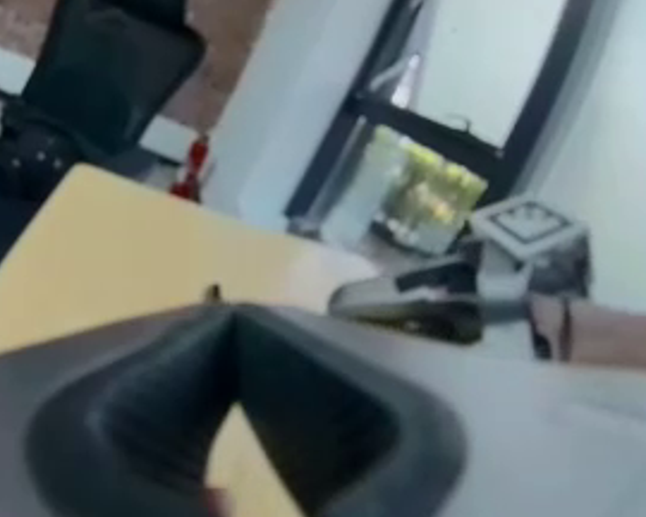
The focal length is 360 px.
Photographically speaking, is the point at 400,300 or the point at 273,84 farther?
the point at 273,84

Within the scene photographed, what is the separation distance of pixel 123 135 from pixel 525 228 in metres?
1.030

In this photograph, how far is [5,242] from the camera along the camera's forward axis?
2.003ft

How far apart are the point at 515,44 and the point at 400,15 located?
592mm

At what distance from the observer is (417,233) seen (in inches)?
58.85

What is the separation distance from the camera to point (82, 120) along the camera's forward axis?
85.5 centimetres

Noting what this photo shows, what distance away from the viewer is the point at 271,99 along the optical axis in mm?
1676

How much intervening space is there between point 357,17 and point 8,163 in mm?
1506

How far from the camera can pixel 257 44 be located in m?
2.269

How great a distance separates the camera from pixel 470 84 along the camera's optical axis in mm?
1238

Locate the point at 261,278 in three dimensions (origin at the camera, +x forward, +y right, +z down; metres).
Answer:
(0.550, -0.089, 0.032)

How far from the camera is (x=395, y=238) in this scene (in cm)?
162.4

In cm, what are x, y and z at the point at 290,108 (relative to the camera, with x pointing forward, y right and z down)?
(152.5, -12.8, -66.0)

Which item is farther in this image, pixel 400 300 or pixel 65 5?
pixel 65 5

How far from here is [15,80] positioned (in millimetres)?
1707

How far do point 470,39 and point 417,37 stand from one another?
13.33 inches

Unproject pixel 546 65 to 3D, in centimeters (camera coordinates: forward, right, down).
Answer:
(83.2, 62.1, -45.0)

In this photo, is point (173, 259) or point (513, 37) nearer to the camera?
point (173, 259)

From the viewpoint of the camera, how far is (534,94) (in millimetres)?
863

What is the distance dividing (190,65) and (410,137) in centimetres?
83.1

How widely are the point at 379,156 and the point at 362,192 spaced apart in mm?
200

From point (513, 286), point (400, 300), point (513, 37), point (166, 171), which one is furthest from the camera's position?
point (166, 171)

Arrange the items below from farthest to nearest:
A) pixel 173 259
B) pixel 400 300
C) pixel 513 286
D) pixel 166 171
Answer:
pixel 166 171, pixel 173 259, pixel 400 300, pixel 513 286
